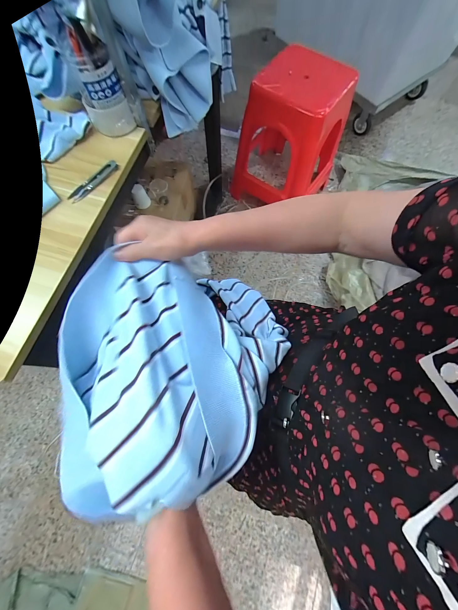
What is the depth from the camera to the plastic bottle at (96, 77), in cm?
39.2
